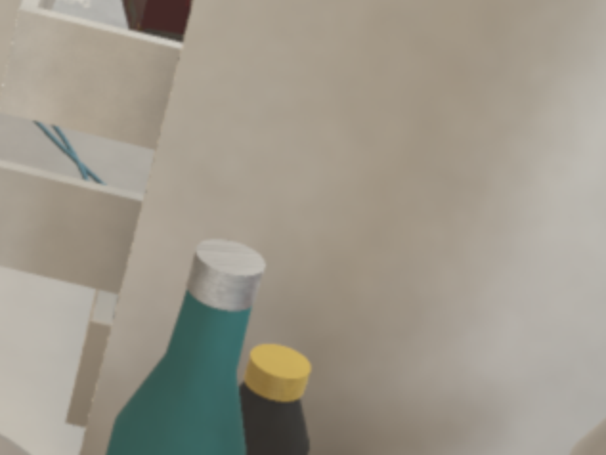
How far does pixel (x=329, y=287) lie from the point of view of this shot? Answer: 38.5 in
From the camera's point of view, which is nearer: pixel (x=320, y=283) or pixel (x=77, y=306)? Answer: pixel (x=320, y=283)
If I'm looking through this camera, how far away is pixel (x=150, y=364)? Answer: 39.3 in
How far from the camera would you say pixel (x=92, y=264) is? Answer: 39.5 in
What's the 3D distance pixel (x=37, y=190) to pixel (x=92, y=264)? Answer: 2.0 in
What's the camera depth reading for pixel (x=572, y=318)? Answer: 38.7 in
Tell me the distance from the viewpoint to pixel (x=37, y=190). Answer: 38.7 in
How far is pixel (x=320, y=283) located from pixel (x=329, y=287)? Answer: 0.2 in
